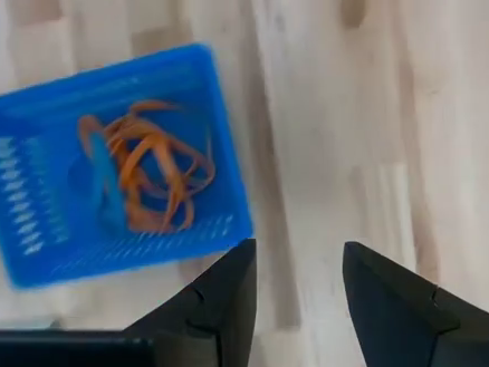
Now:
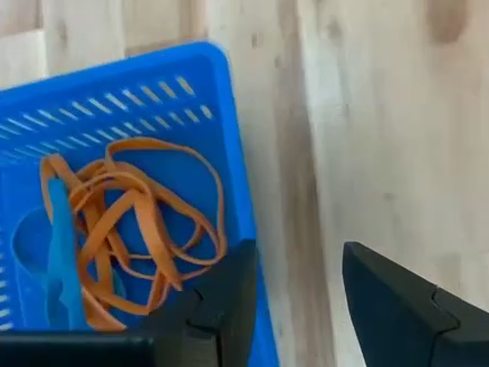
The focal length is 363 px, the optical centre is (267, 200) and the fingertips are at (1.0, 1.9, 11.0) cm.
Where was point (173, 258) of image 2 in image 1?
[179, 182]
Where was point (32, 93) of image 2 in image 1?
[76, 82]
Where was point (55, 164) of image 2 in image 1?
[90, 122]
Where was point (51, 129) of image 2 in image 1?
[90, 100]
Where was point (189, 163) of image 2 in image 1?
[187, 117]
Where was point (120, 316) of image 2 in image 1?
[148, 220]
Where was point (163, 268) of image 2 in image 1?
[175, 189]
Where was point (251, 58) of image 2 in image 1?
[222, 40]
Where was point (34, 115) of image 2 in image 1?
[76, 94]
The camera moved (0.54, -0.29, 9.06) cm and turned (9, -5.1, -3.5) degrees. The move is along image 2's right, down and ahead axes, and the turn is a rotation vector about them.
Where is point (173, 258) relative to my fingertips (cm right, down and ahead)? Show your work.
In image 1: (179, 182)
Lens distortion: small
Without the rotation = (179, 182) rotated by (-9, 5.1, 3.5) degrees = (212, 235)
Parallax in x = 212 - 173 = 39 px
Pixels from centre = 212 - 267 = -55 px
Depth = (focal length * move right - pixels from centre * move ahead) / parallax = (363 * 0.54 - (-55) * 9.06) / 39 = (196.02 - (-498.3)) / 39 = 694.32 / 39 = 17.8 cm
Right of the camera = (x - centre x) * depth / focal length = (173 - 267) * 17.8 / 363 = -4.6 cm
Down from the camera = (y - centre y) * depth / focal length = (258 - 200) * 17.8 / 363 = 2.8 cm
Offset = (right, down, depth) - fingertips = (-4.6, 2.8, 17.8) - (1.0, 1.9, 11.0) = (-5.6, 0.9, 6.8) cm
Is that point where the fingertips would close? no
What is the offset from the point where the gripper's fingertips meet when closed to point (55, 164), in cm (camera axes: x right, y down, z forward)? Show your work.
In image 1: (90, 122)
Lens distortion: small
Without the rotation = (90, 122) rotated by (-9, 5.1, 3.5) degrees = (135, 173)
Parallax in x = 135 - 55 = 80 px
Pixels from centre = 135 - 267 = -132 px
Depth = (focal length * move right - pixels from centre * move ahead) / parallax = (363 * 0.54 - (-132) * 9.06) / 80 = (196.02 - (-1195.92)) / 80 = 1391.94 / 80 = 17.4 cm
Right of the camera = (x - centre x) * depth / focal length = (55 - 267) * 17.4 / 363 = -10.2 cm
Down from the camera = (y - centre y) * depth / focal length = (164 - 200) * 17.4 / 363 = -1.7 cm
Offset = (right, down, depth) - fingertips = (-10.2, -1.7, 17.4) - (1.0, 1.9, 11.0) = (-11.2, -3.6, 6.4) cm
Is that point where the fingertips would close? no
